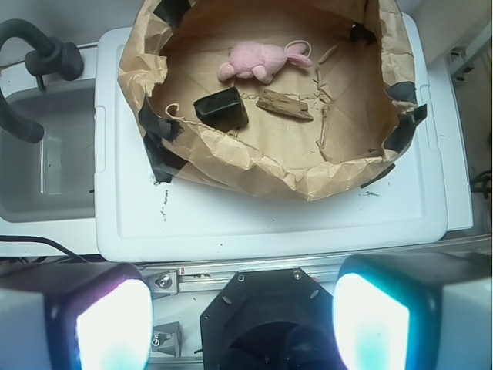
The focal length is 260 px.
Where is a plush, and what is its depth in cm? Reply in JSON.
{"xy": [261, 58], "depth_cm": 27.1}
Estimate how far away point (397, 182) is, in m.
0.29
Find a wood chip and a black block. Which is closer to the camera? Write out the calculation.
Wood chip: pixel (285, 105), depth ≈ 30.0 cm
Black block: pixel (221, 106), depth ≈ 25.5 cm
Depths: 25.5 < 30.0
Closer to the camera: black block
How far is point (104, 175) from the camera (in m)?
0.30
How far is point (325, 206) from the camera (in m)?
0.29
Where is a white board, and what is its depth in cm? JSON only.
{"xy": [269, 220], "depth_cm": 29.2}
